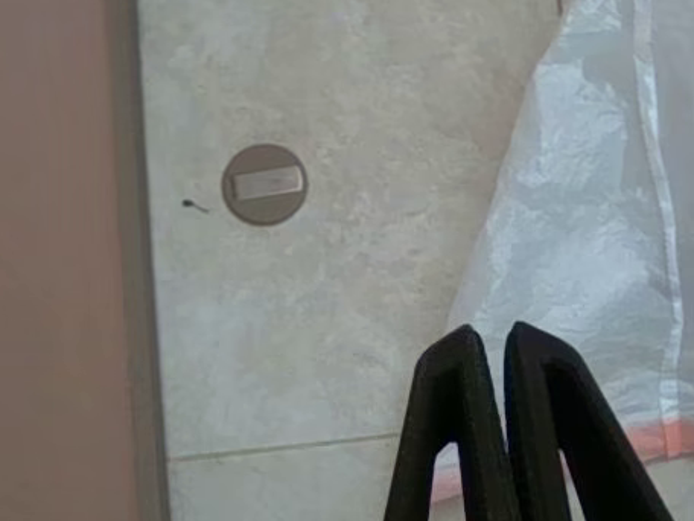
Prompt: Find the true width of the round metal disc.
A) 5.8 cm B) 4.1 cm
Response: A

